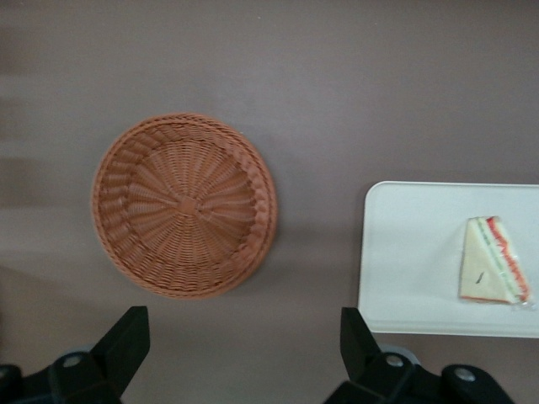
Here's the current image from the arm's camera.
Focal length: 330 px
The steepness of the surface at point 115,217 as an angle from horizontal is 58°.
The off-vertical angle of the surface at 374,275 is 89°.
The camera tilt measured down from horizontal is 82°.
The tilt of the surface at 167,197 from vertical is 86°.
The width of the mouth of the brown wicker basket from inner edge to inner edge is 0.273 m.
